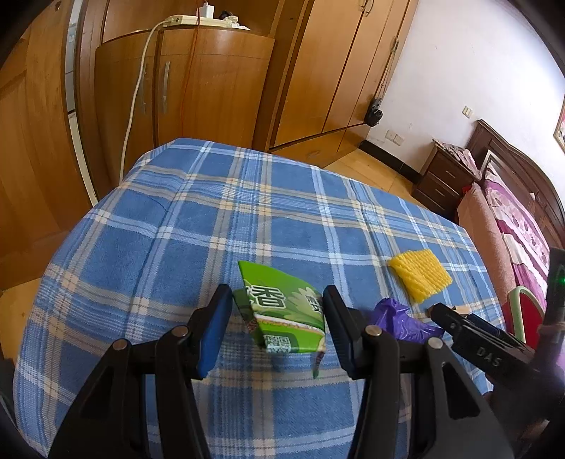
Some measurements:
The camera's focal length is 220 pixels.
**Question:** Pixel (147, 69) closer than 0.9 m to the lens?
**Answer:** Yes.

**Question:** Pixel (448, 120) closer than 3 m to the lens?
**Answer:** Yes.

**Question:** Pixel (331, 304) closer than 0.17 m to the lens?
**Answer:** Yes.

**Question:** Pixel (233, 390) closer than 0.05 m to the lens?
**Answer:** No.

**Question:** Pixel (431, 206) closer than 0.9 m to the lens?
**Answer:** No.

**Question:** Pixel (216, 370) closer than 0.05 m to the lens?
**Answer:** No.

